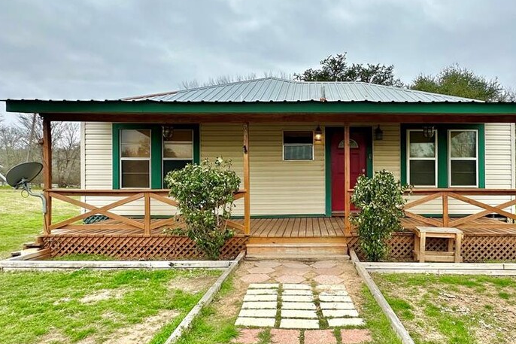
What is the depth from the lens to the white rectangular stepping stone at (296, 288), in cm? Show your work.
Edges: (282, 286), (311, 288)
Actual size parallel to the image plane ≈ 38.2 cm
Apparent size = √((311 - 282)² + (288 - 286)²) = 29 px
Focal length ≈ 330 px
Depth = focal length × actual size / apparent size = 330 × 38.2 / 29 = 434.7 cm
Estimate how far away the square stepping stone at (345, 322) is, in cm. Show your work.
Edges: (327, 322), (363, 321)
Actual size parallel to the image plane ≈ 35.4 cm
Apparent size = √((363 - 327)² + (322 - 321)²) = 36 px
Depth = focal length × actual size / apparent size = 330 × 35.4 / 36 = 324.5 cm
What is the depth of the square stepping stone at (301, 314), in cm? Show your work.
Edges: (280, 313), (316, 314)
Actual size parallel to the image plane ≈ 37.3 cm
Apparent size = √((316 - 280)² + (314 - 313)²) = 36 px
Depth = focal length × actual size / apparent size = 330 × 37.3 / 36 = 341.9 cm
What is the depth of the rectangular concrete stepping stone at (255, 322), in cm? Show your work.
Edges: (235, 321), (275, 322)
Actual size parallel to the image plane ≈ 38.8 cm
Apparent size = √((275 - 235)² + (322 - 321)²) = 40 px
Depth = focal length × actual size / apparent size = 330 × 38.8 / 40 = 320.1 cm
